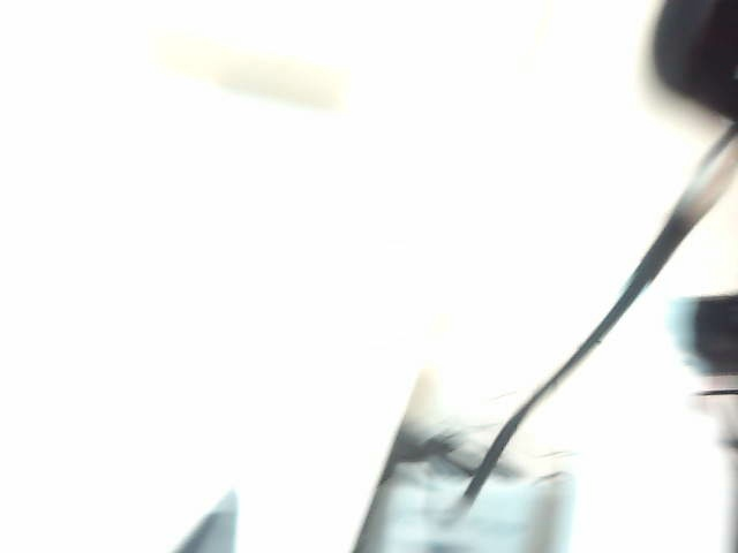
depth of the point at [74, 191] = 26.7cm
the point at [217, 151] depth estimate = 30.9cm
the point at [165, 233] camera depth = 28.2cm
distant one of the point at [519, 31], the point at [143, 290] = The point at [519, 31]
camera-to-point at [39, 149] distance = 26.5cm
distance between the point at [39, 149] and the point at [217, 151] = 8.8cm
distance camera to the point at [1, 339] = 23.6cm
